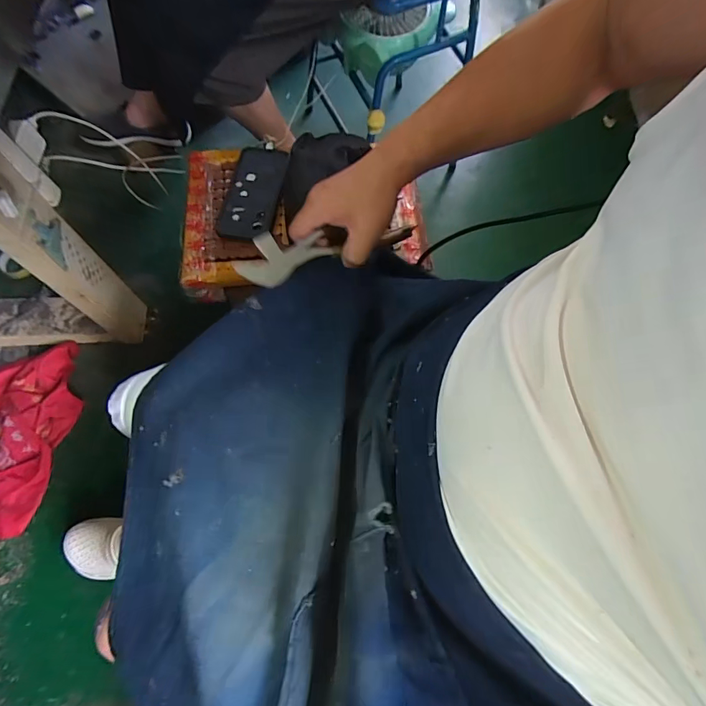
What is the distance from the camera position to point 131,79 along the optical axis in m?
0.974

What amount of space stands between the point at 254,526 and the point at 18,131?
2.244 feet

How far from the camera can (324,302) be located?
1.469ft

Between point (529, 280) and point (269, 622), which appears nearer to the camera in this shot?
point (529, 280)

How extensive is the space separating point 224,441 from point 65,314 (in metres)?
0.806

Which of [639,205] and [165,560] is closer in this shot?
[639,205]

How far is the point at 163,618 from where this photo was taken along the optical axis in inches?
15.02

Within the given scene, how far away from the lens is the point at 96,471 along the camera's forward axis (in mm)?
968

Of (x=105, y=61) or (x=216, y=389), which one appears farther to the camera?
(x=105, y=61)

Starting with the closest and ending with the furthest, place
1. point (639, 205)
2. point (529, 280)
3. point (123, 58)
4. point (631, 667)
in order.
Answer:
point (631, 667)
point (639, 205)
point (529, 280)
point (123, 58)

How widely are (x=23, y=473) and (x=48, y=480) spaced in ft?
0.170

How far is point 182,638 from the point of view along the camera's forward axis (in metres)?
0.355

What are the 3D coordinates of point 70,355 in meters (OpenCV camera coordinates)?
(-0.652, 0.005, 0.977)

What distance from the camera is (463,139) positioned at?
0.386m

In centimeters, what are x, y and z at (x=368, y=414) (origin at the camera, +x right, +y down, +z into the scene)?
(1.4, 5.7, 39.4)

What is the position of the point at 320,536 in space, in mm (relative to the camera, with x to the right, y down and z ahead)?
(-28, 155, 359)

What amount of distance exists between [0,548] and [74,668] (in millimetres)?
289

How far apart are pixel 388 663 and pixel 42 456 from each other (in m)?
0.959

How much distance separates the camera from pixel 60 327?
96.6 cm

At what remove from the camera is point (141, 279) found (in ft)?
3.600

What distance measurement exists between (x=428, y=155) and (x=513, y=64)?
9.3 cm

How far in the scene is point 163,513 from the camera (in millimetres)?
399

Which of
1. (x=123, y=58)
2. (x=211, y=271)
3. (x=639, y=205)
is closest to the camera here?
(x=639, y=205)
